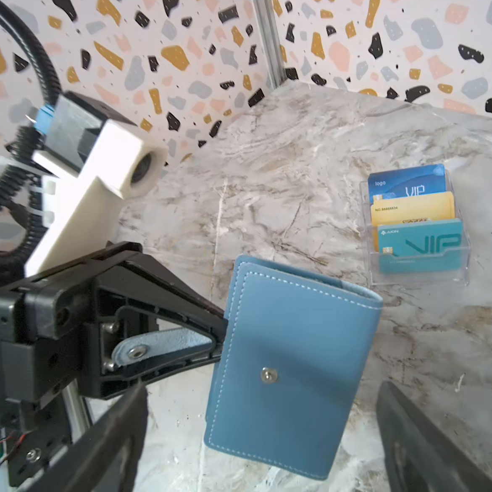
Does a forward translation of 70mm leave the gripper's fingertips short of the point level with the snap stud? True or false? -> False.
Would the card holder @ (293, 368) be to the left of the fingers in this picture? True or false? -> False.
